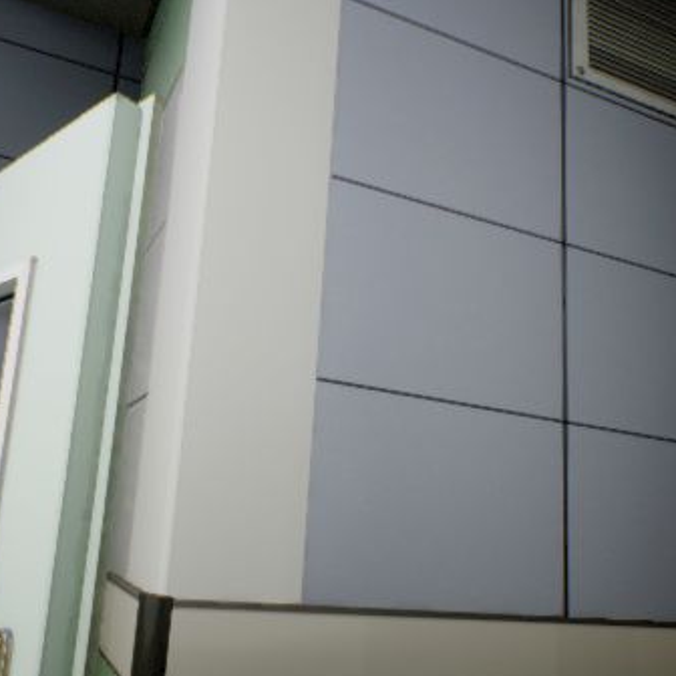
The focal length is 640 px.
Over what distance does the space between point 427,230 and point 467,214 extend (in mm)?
140

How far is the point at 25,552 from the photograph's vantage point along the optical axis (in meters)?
1.00

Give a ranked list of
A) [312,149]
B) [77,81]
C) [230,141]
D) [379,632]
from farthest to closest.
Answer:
1. [77,81]
2. [312,149]
3. [230,141]
4. [379,632]

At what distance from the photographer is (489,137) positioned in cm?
185

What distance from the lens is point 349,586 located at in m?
1.35

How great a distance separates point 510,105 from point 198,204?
0.99 metres

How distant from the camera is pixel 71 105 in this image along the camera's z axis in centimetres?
258

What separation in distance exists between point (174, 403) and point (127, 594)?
0.41m

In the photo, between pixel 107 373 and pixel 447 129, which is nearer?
pixel 107 373

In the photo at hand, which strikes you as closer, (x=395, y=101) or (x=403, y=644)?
(x=403, y=644)

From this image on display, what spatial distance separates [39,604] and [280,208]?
93 cm

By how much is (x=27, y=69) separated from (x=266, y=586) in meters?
2.32

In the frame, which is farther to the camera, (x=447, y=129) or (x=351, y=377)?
(x=447, y=129)

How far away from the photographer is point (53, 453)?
1.02 m

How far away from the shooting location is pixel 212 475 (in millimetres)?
1223

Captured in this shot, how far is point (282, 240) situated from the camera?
1425 millimetres

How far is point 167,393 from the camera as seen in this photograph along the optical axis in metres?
1.31

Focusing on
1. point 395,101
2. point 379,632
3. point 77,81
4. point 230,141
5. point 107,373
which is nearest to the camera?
point 107,373

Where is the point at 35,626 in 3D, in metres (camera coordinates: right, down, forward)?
(-0.48, 0.46, 0.93)

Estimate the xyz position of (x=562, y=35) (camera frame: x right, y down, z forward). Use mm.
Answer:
(616, -852, 2083)

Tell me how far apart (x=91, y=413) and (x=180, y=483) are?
0.80 ft

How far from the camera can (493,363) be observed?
1686 mm

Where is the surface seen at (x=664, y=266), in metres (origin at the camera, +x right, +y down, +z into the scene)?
(0.92, -0.19, 2.08)
